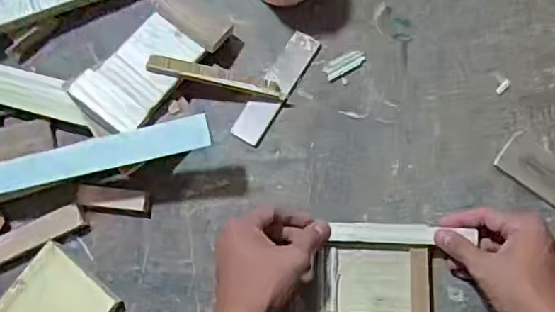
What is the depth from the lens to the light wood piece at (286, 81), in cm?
59.6
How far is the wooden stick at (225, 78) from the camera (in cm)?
57.7
